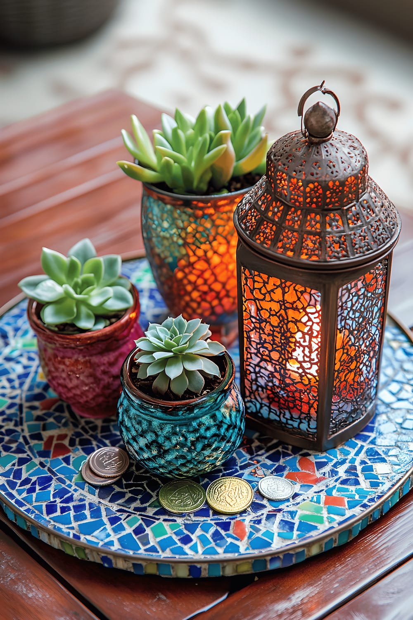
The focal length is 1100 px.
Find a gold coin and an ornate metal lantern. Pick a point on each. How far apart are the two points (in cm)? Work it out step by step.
Gold coin: pixel (229, 495), depth ~ 59.1 cm
Ornate metal lantern: pixel (313, 283), depth ~ 55.8 cm
Offset in the image plane ~ 12.0 cm
Depth offset = 59.1 - 55.8 = 3.3 cm
Straight-line distance = sqrt(offset in the image plane**2 + depth offset**2) = sqrt(12.0**2 + 3.3**2) = 12.4 cm
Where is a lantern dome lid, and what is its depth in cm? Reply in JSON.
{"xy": [317, 198], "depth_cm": 54.9}
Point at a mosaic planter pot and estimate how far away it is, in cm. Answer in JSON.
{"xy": [193, 251], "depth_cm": 66.0}
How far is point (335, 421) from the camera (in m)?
0.611
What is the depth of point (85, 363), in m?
0.628
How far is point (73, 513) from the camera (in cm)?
58.4
